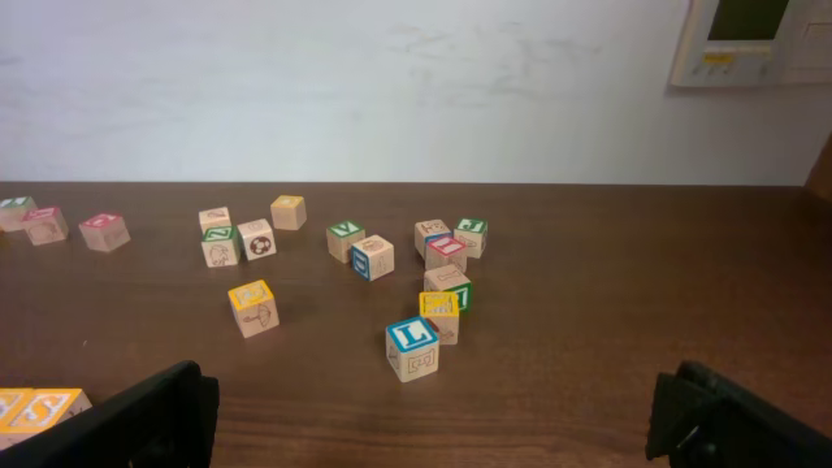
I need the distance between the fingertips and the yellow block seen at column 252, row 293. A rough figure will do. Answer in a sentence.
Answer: Distance is 28 centimetres.
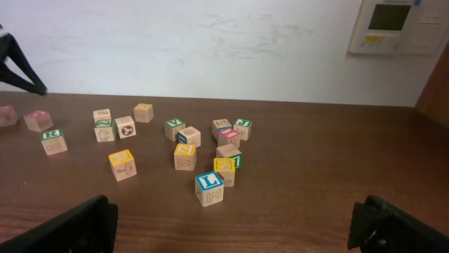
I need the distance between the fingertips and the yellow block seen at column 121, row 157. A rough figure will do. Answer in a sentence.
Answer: Distance is 29 centimetres.
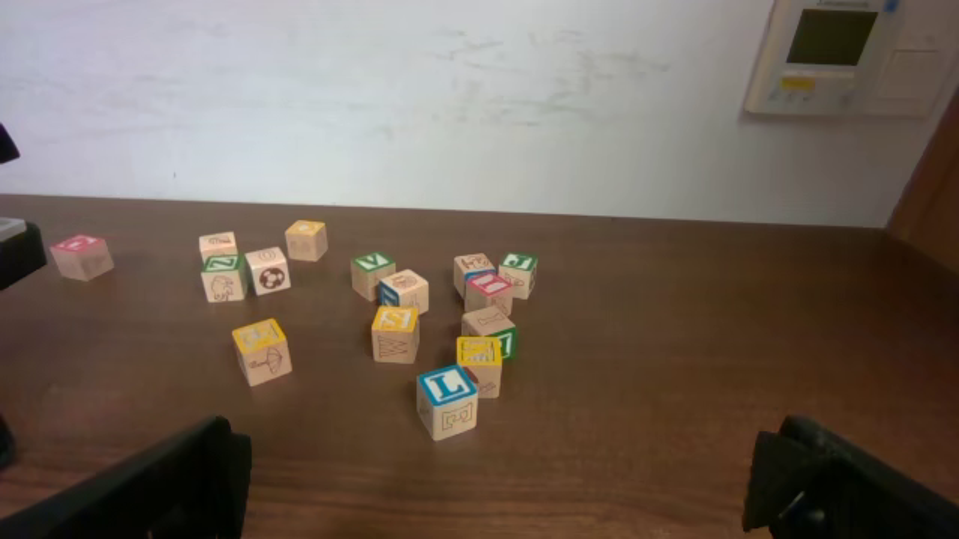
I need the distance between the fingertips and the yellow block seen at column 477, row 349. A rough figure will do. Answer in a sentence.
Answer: Distance is 24 centimetres.
